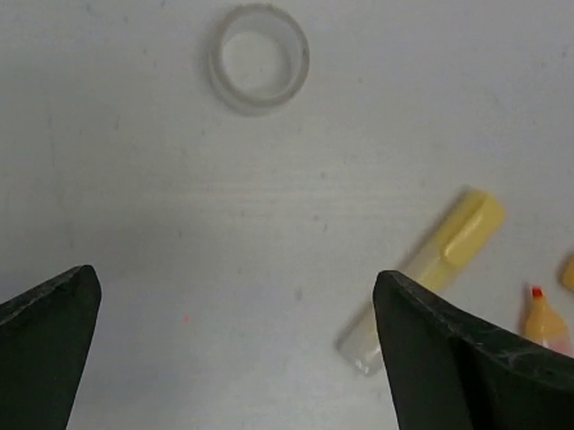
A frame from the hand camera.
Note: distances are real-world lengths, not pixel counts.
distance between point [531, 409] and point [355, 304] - 8.3 in.
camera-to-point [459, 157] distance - 11.5 in.
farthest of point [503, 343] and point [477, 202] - Point [477, 202].
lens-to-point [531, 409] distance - 2.7 in.
